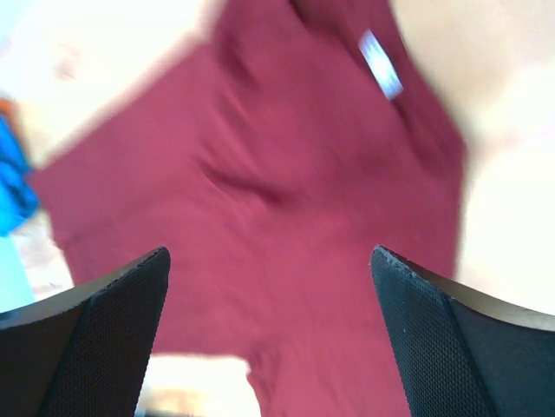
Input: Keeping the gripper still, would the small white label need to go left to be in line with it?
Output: Yes
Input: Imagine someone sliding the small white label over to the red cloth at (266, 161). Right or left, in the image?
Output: Left
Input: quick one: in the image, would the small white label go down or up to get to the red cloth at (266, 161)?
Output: Down
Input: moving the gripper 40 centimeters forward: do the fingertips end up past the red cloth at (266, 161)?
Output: Yes
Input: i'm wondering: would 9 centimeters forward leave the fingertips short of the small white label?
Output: Yes
